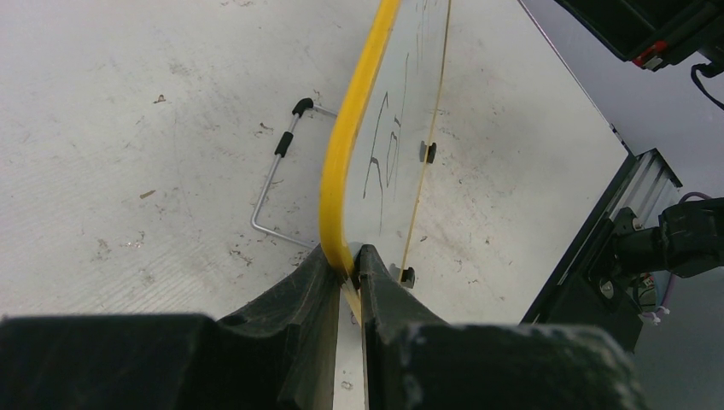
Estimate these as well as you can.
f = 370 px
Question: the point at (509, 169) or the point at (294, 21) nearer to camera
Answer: The point at (294, 21) is closer.

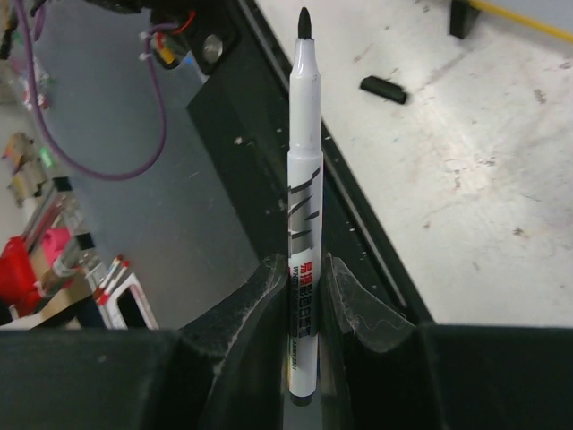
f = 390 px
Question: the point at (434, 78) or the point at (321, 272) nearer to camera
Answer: The point at (321, 272) is closer.

